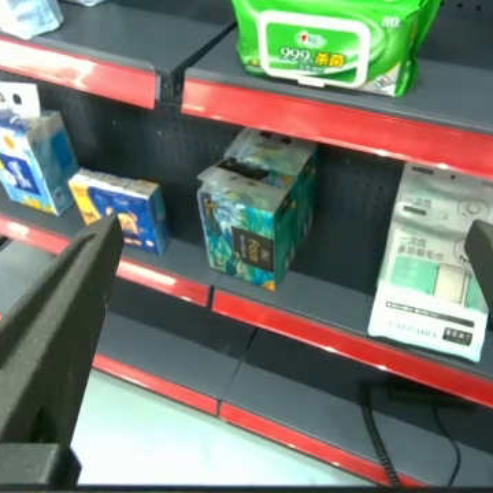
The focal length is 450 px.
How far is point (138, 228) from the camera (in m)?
0.767
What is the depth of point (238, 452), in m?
0.980
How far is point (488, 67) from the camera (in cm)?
51.3
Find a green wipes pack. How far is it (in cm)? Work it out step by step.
Pixel: (326, 40)
Edge pixels: (237, 47), (419, 47)
Span in pixels = 419 - 237 = 182 px
Real span ≈ 18.4 cm
Distance from the camera = focal length * real span / span in pixels = 450 * 18.4 / 182 = 45.5 cm
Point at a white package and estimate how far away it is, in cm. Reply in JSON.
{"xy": [437, 260], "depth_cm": 70.0}
